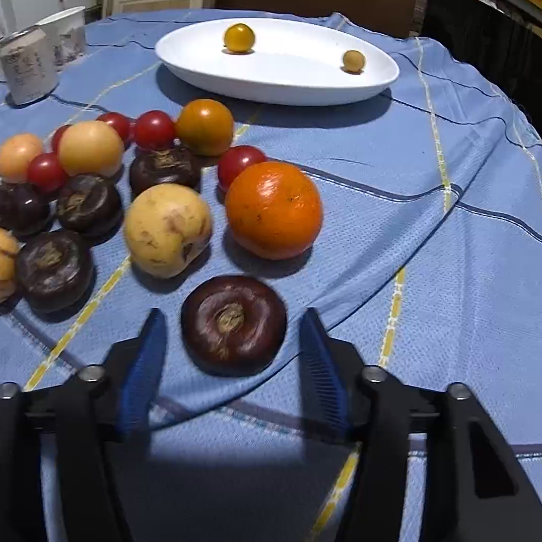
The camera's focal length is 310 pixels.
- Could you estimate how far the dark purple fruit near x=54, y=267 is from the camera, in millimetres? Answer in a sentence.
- The range from the camera to the dark purple fruit near x=54, y=267 is 123 millimetres.
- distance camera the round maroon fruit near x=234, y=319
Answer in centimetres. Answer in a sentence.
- The round maroon fruit near x=234, y=319 has a depth from the camera of 11.2 centimetres.
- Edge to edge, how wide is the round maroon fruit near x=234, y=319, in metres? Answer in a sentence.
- The width of the round maroon fruit near x=234, y=319 is 0.040 metres.
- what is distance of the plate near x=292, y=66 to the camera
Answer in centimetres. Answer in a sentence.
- The distance from the camera to the plate near x=292, y=66 is 29.6 centimetres.
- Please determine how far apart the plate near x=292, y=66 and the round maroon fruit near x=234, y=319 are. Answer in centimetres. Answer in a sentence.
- The 3D distance between the plate near x=292, y=66 and the round maroon fruit near x=234, y=319 comes to 29.3 centimetres.
